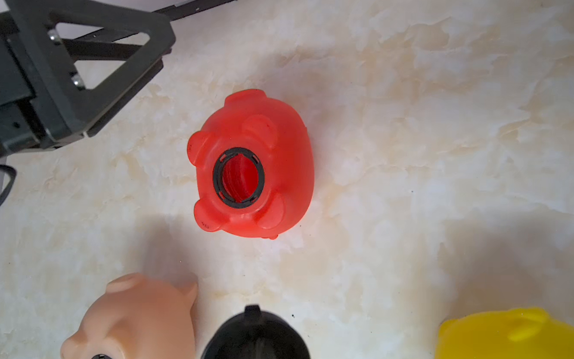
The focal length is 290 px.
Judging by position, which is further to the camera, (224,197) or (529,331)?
(224,197)

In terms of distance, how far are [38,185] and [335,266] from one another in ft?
1.595

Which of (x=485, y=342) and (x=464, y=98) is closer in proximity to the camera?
(x=485, y=342)

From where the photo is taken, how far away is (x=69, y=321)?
0.363 metres

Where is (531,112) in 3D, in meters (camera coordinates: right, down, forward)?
(0.194, -0.049, 0.260)

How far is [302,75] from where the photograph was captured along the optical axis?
32.8 cm

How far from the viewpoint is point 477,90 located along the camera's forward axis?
0.900ft

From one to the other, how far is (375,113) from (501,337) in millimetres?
191

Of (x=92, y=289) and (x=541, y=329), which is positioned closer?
(x=541, y=329)

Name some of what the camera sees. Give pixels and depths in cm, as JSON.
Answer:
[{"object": "peach pig", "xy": [138, 347], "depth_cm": 22.0}, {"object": "red pig", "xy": [255, 168], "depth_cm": 22.5}]

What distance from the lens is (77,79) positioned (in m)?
0.139

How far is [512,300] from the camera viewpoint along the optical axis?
0.238m

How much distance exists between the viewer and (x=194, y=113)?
0.363 m

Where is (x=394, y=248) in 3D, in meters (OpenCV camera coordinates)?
(0.094, 0.058, 0.268)

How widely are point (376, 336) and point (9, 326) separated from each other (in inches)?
21.14

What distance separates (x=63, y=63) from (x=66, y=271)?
14.52 inches

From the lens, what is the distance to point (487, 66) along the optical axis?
0.276m

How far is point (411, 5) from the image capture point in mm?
307
